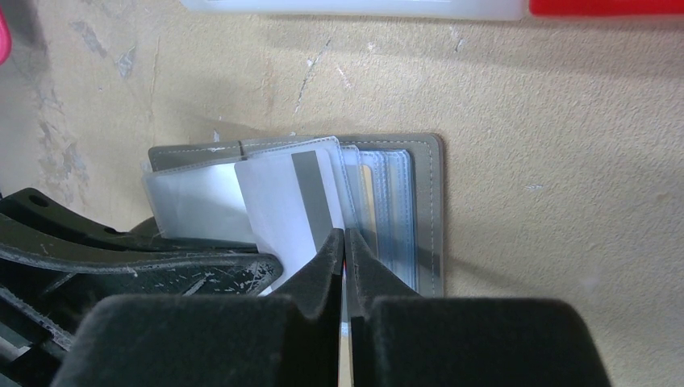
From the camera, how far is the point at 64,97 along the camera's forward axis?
10.87 inches

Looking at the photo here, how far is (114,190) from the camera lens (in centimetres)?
28.4

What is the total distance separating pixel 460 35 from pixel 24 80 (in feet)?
1.228

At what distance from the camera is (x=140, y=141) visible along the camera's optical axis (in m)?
0.239

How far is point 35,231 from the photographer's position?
0.139 metres

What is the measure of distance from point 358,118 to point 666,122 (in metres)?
0.099

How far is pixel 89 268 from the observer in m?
0.138

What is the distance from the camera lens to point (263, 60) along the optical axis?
163 mm

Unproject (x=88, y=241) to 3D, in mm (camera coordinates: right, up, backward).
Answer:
(-117, -19, -156)

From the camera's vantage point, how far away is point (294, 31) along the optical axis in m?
0.148

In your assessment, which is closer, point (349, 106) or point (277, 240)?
point (349, 106)

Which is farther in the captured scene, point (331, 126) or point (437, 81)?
point (331, 126)

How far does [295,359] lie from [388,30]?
0.122m

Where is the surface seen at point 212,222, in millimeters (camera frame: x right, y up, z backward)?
(-67, -12, -173)

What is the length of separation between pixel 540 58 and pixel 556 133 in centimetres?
2.4

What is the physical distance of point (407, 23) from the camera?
0.124 m

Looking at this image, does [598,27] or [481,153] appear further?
[481,153]
